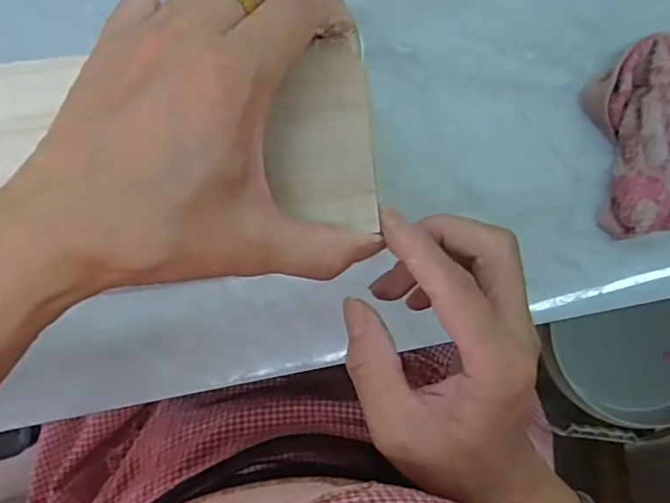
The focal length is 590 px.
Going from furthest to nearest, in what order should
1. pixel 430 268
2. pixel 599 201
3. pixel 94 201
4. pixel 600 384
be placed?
pixel 600 384, pixel 599 201, pixel 430 268, pixel 94 201

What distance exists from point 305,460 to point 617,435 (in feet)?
1.675

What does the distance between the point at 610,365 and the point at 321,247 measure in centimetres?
71.9

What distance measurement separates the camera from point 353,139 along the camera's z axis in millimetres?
253

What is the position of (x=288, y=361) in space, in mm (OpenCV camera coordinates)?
(-28, 70, 378)

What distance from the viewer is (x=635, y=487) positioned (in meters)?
0.689

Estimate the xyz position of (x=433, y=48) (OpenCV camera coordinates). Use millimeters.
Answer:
(63, -128, 373)

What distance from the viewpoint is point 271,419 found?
15.43 inches

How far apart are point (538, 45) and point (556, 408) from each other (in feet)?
1.698

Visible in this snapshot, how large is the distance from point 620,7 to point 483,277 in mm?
233

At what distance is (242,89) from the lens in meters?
0.211

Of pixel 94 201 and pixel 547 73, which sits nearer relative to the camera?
pixel 94 201

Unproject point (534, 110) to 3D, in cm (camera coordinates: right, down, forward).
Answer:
(12.5, -8.9, 36.2)

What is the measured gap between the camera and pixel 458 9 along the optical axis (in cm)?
37.2

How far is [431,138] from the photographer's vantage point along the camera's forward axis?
0.373 metres

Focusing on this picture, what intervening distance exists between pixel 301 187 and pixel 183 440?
0.219 m

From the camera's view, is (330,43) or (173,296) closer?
(330,43)

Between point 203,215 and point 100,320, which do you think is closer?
point 203,215

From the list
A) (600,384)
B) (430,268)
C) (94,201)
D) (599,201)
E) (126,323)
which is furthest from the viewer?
(600,384)

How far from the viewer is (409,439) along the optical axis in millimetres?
243

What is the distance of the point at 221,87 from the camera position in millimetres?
209

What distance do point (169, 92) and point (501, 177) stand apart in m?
0.221

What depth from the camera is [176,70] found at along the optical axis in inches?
8.36
